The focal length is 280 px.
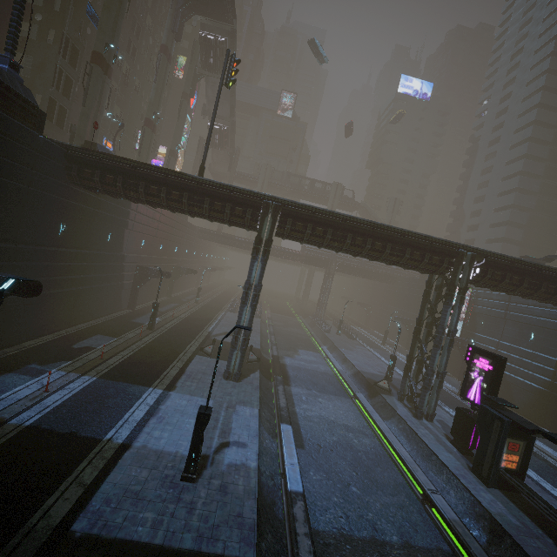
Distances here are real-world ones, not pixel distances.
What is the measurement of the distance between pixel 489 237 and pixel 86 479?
64.9 m

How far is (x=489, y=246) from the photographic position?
51938 millimetres

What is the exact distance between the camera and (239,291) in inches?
2798

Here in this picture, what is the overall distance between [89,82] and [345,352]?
36.3 m

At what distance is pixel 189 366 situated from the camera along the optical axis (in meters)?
19.1

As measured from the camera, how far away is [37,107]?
1466cm

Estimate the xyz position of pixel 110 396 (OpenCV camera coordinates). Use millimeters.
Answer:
(-8201, 5743, 13562)

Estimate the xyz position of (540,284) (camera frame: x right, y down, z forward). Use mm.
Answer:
(17798, 385, 18953)

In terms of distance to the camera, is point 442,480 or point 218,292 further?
point 218,292

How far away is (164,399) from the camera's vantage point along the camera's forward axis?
14.5 m

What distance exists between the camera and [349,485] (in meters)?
12.9

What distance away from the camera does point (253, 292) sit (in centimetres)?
1820

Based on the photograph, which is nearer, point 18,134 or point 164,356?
point 18,134

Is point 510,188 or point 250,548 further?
point 510,188

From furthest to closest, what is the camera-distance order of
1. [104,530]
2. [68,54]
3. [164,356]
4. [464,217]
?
[464,217], [68,54], [164,356], [104,530]

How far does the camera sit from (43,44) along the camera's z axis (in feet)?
83.1

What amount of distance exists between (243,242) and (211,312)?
18.6 meters

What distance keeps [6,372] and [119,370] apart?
486cm

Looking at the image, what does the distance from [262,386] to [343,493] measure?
346 inches

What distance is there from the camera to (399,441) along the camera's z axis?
1645cm

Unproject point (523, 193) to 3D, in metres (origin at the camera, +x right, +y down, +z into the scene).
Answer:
(44.42, -15.39, 50.50)

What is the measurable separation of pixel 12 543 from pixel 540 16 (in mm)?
91574

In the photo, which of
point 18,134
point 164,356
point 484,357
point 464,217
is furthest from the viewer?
point 464,217
